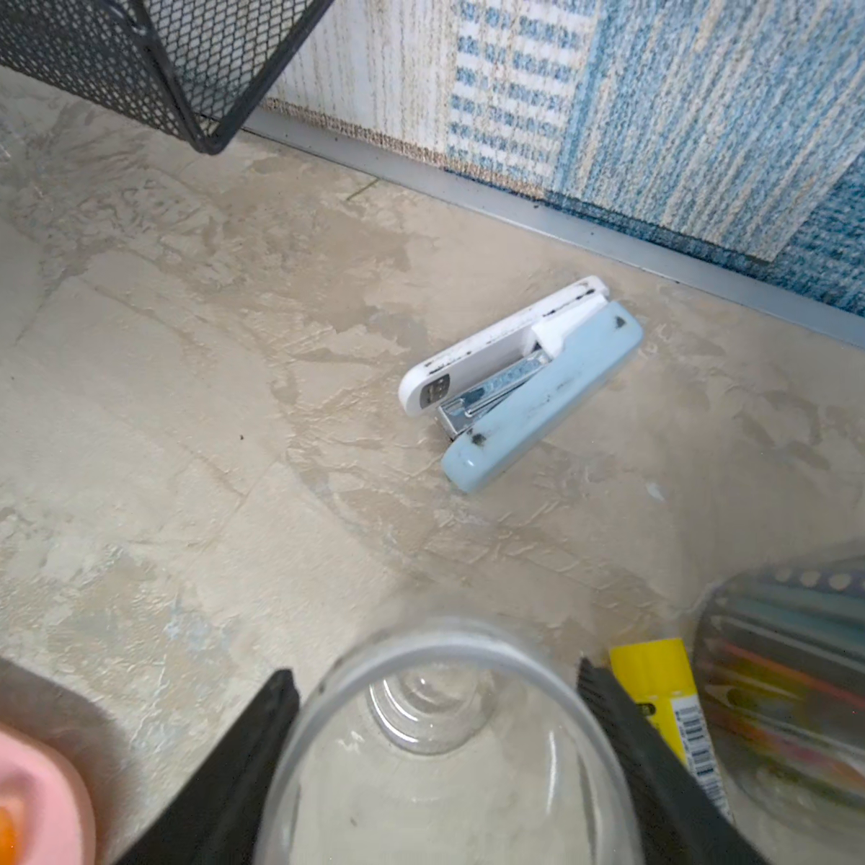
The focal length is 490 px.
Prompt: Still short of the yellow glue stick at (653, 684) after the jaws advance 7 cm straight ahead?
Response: nope

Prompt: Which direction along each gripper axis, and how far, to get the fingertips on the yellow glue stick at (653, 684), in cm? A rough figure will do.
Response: 7 to the right, 5 down and 5 forward

